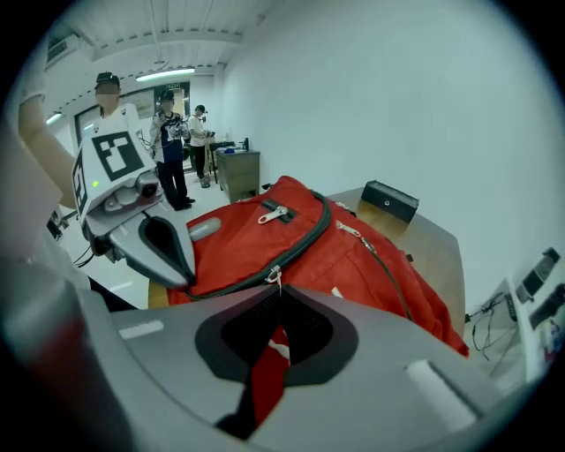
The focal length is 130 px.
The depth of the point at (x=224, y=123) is two hundred fifty-two centimetres.
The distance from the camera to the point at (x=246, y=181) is one hundred eighty centimetres.
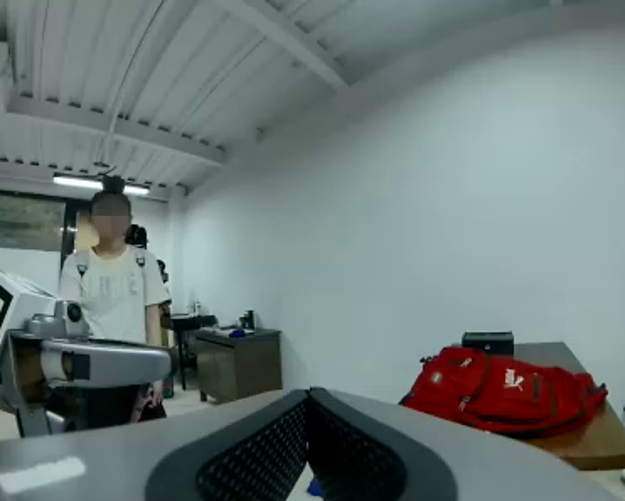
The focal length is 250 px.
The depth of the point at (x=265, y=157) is two hundred fifty centimetres.
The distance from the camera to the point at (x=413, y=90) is one hundred fifty-four centimetres.
